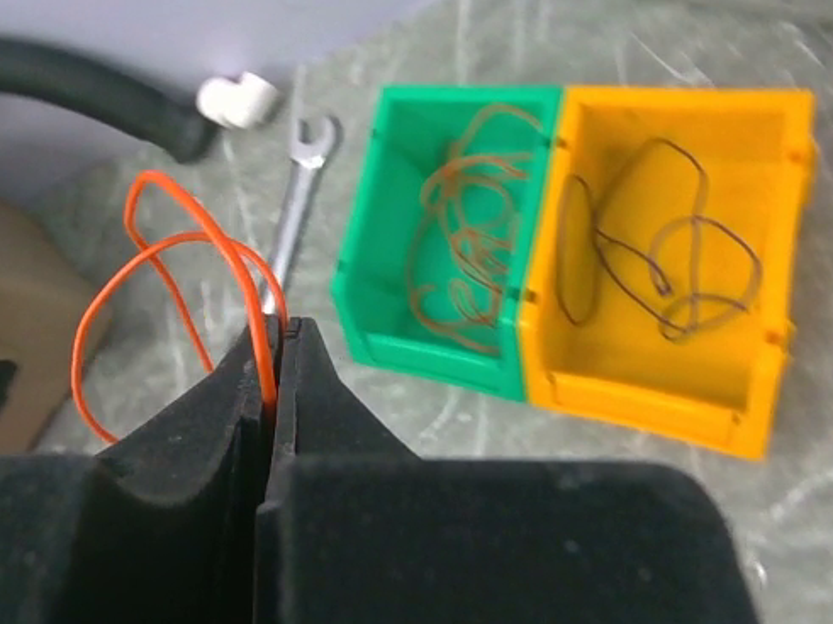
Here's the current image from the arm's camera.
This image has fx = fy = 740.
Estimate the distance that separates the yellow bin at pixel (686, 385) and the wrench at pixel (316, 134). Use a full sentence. Taking depth into account, the yellow bin at pixel (686, 385) and the wrench at pixel (316, 134) are 327 millimetres apart.
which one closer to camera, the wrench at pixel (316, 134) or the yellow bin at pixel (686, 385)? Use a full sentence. Of the wrench at pixel (316, 134) and the yellow bin at pixel (686, 385), nearest the camera position is the yellow bin.
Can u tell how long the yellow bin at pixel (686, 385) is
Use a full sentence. Taking its longest dimension, the yellow bin at pixel (686, 385) measures about 180 millimetres.
